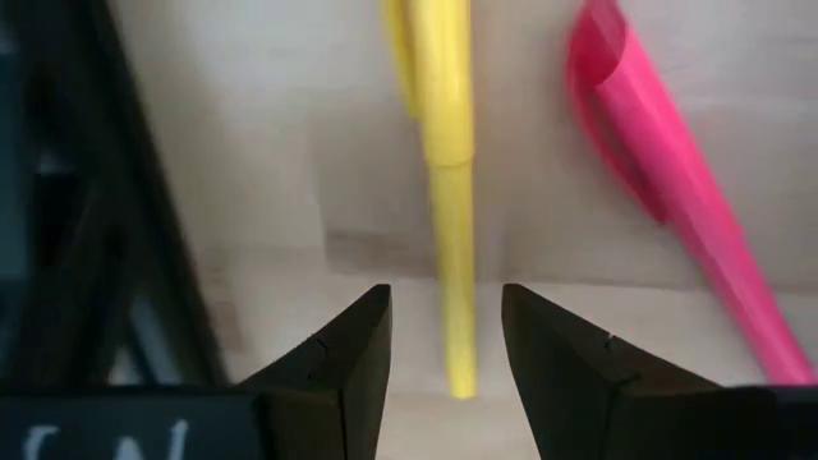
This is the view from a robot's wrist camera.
Query: Cropping steadily from the left border, which object starts losing pixels first: the pink marker at <678, 217> or the yellow marker at <447, 192>?
Result: The yellow marker.
Query: Seen through the front of a slide of this image, which side holds the pink marker at <678, 217>, right or left?
Result: Right.
